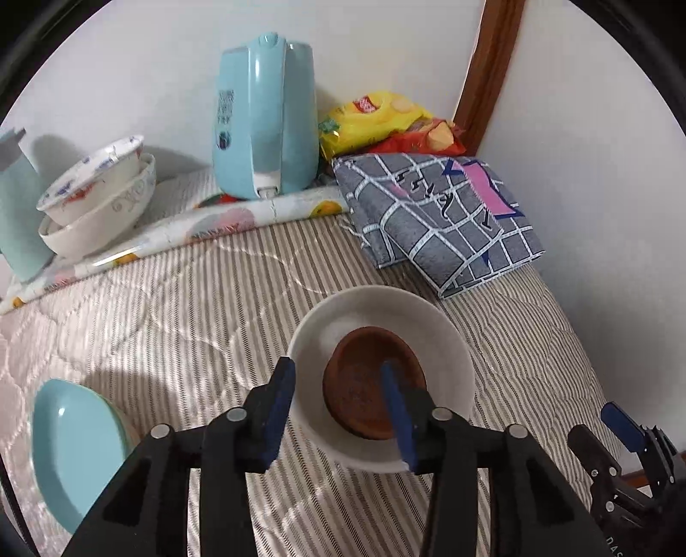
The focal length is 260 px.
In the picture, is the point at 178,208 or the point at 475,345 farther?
the point at 178,208

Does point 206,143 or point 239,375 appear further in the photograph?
point 206,143

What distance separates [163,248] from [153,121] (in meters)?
0.23

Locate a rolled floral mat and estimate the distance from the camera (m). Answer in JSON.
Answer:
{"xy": [193, 227], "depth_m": 0.247}

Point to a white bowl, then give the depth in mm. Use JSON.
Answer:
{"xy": [446, 339], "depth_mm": 176}

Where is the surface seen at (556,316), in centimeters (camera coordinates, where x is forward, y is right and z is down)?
(27.6, 30.5, 2.6)

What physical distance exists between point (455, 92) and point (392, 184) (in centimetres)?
38.1

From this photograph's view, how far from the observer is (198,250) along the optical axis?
25.8cm

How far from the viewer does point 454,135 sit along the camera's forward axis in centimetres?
30.5

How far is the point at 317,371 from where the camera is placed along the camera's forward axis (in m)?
0.16

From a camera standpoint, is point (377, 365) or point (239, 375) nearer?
point (377, 365)

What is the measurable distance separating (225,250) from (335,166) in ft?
0.50

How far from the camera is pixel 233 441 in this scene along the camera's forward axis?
0.07m

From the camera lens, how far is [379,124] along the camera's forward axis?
31.6cm

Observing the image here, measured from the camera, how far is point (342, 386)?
0.15 metres

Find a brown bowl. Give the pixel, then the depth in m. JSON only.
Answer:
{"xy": [371, 377], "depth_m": 0.160}

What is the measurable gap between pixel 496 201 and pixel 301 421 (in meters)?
0.36

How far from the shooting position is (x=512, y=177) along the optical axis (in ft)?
1.35

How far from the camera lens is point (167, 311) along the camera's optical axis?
214 mm

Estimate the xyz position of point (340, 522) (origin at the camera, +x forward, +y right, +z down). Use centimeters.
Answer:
(13.8, 0.1, 16.0)

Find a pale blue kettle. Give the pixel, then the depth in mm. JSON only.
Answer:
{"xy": [266, 120], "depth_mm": 181}

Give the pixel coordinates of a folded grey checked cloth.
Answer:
[437,223]
